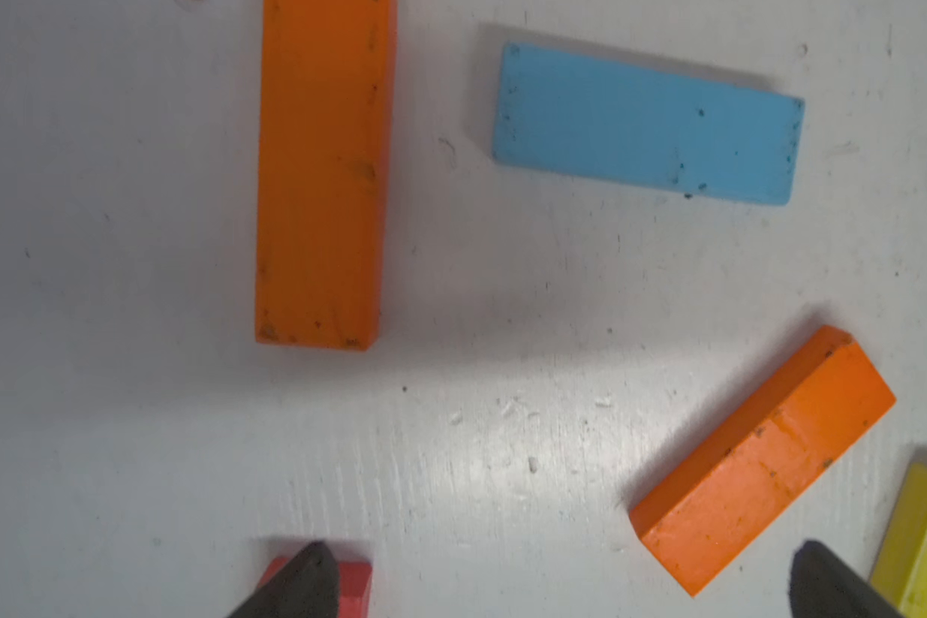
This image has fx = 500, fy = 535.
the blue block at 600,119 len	8.4 cm.
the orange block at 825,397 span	8.7 cm.
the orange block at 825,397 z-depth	15.7 cm.
